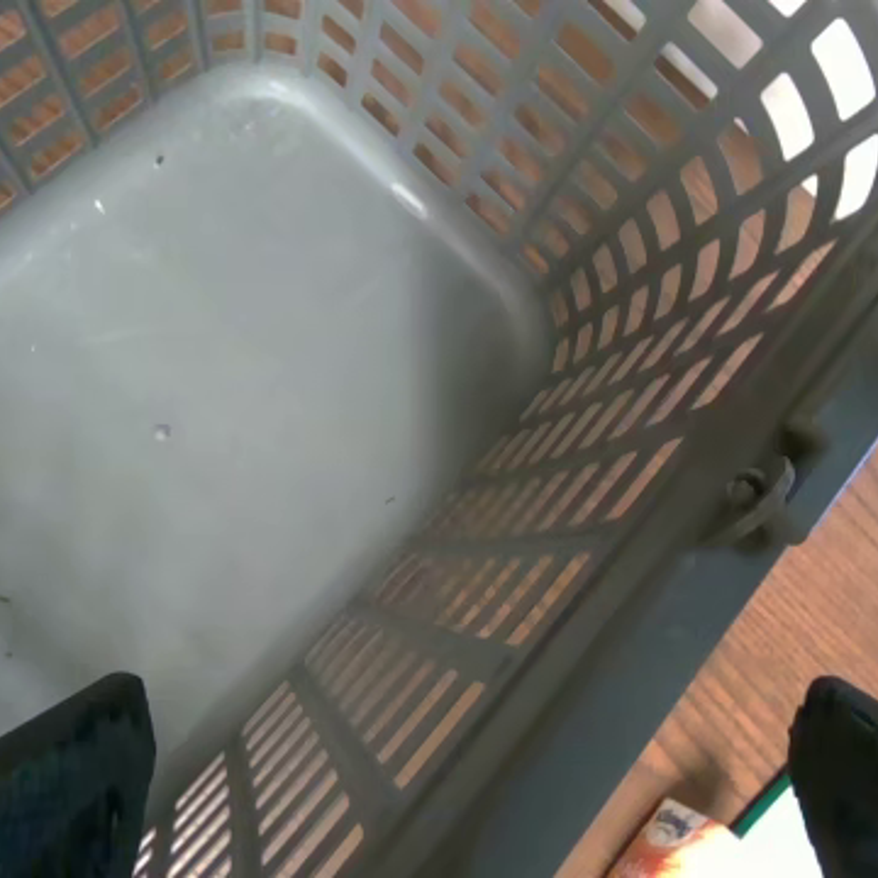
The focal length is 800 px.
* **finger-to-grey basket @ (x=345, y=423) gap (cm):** 29.6
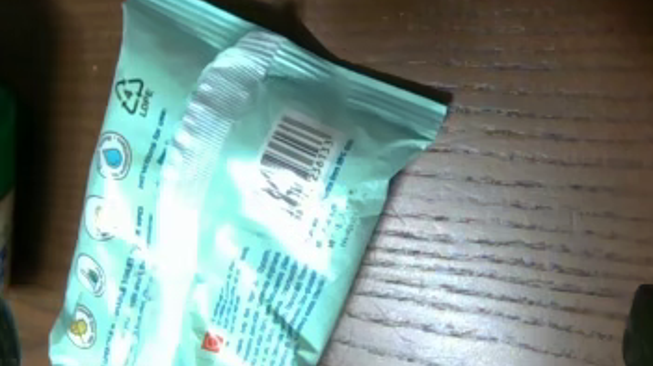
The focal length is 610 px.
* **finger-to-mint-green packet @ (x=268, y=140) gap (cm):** 5.7
